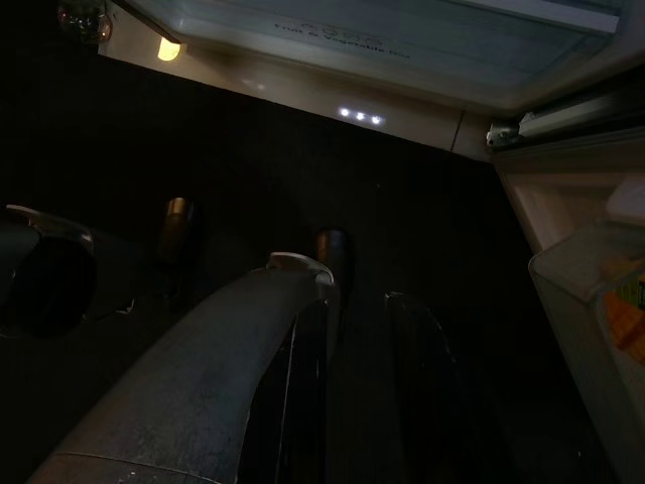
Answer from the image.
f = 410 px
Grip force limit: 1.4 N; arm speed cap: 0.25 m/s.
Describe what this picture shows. A dim view from above of a grey gripper in front of an open fridge, with a clear drawer at the top and part of the door shelf on the right.
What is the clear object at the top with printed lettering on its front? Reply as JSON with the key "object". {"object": "fruit and vegetable drawer"}
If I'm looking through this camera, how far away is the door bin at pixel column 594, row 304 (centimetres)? 22
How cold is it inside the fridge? Can't tell from the photo.
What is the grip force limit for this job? 1.4 N
